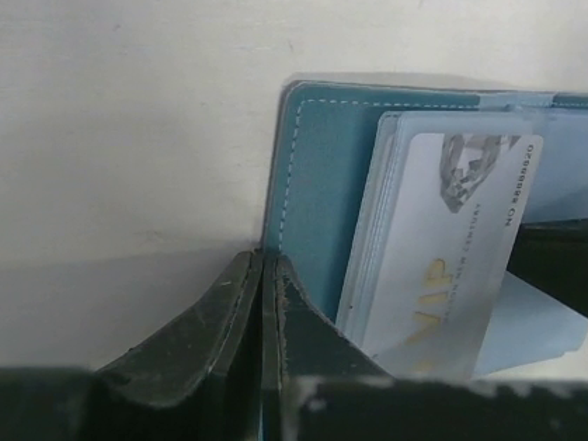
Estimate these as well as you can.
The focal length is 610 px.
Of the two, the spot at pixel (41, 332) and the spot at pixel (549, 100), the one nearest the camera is the spot at pixel (41, 332).
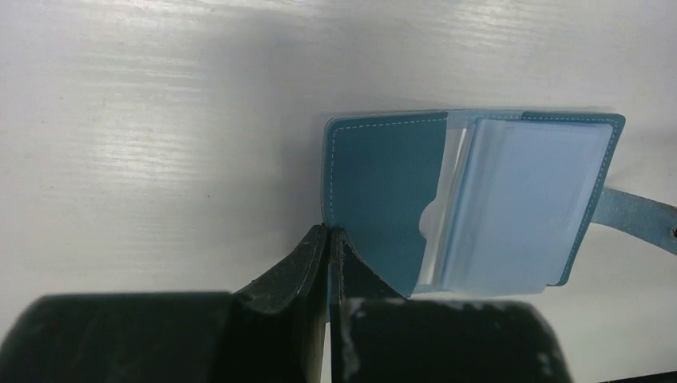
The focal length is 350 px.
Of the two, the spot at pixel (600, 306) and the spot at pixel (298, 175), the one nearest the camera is the spot at pixel (298, 175).
